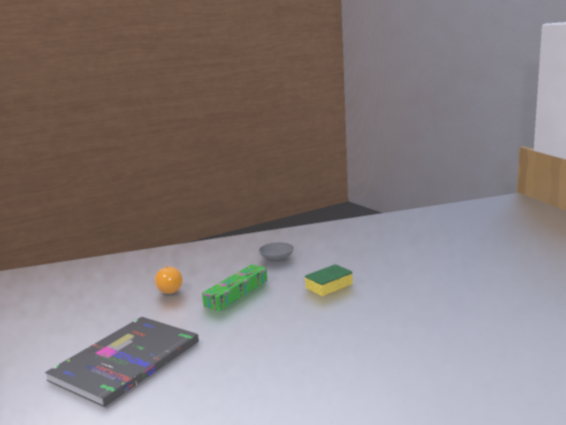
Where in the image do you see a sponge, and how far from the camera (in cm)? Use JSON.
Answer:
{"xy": [328, 280], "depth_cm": 132.0}

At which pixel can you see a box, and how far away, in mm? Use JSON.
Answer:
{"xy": [234, 287], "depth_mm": 1316}

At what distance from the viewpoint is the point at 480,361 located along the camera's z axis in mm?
1028

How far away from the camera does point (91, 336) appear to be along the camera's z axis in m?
1.215

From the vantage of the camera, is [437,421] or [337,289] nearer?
[437,421]

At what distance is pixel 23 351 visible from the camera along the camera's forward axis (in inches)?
46.20

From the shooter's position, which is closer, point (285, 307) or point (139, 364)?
point (139, 364)

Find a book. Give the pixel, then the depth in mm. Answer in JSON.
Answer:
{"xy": [121, 359], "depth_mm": 1082}

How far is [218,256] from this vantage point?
5.253 ft

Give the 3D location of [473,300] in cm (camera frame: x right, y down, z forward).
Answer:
(41.6, 19.2, 125.0)

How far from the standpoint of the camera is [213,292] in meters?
1.292

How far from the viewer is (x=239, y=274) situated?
1382 millimetres

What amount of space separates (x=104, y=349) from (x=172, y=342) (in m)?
0.133

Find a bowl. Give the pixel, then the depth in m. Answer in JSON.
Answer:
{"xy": [276, 251], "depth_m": 1.594}

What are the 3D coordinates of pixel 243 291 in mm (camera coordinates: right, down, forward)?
(-93, 186, 1346)

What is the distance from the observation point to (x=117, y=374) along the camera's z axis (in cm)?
103.7

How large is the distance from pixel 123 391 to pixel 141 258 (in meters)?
0.660

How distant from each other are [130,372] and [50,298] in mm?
477

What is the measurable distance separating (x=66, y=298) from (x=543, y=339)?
1071mm

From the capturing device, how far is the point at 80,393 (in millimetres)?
1012

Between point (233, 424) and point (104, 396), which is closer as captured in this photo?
point (233, 424)
